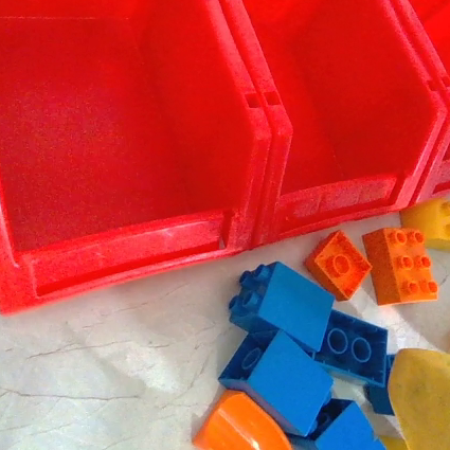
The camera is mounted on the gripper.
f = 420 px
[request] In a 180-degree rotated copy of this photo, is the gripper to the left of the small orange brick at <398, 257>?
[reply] no
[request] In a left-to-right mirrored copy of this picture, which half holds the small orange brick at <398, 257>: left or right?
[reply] left
